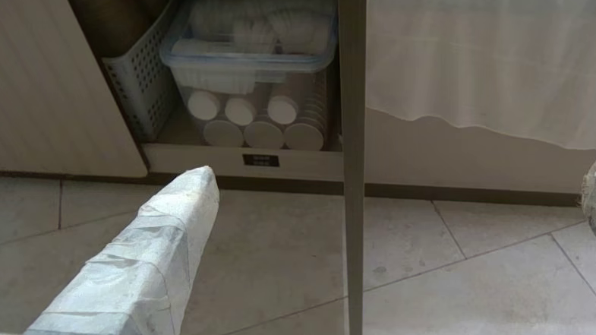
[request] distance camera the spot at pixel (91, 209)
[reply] 1086 millimetres, roughly.
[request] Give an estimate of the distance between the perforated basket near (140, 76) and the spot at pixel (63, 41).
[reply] I get 174 millimetres.
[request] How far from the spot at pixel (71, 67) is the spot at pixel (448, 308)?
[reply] It's about 763 millimetres.
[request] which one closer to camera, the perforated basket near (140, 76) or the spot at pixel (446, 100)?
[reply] The spot at pixel (446, 100) is closer.
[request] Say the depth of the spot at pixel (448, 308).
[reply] Around 840 millimetres.
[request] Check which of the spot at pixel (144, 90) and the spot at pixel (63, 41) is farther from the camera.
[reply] The spot at pixel (144, 90) is more distant.
